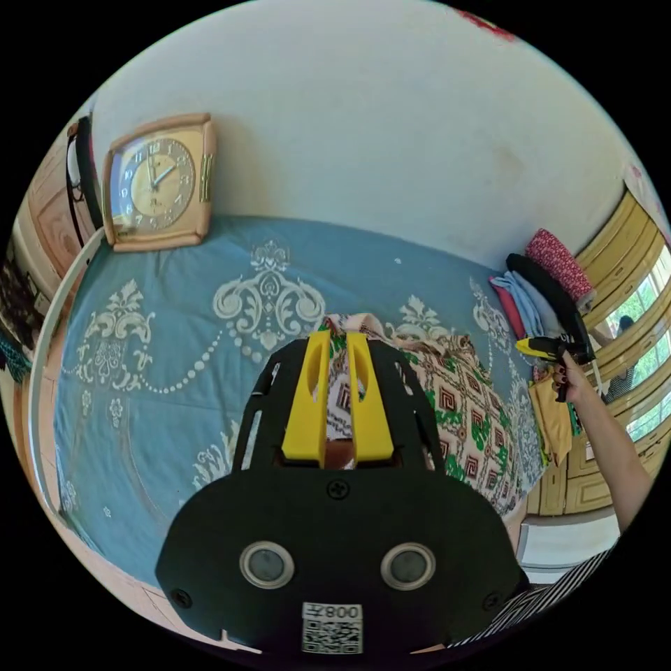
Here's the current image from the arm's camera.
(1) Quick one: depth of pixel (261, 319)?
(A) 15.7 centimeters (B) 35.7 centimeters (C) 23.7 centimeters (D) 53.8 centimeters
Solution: (B)
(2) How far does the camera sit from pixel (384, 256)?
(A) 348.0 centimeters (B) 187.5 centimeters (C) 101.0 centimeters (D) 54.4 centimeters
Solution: (D)
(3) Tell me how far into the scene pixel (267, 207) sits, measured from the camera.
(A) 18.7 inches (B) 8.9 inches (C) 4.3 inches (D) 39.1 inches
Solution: (A)
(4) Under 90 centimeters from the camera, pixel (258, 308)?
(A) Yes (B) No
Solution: (A)
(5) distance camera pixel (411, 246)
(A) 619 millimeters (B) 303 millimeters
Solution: (A)
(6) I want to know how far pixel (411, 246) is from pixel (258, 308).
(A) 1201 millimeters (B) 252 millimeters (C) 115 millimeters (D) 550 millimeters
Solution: (D)
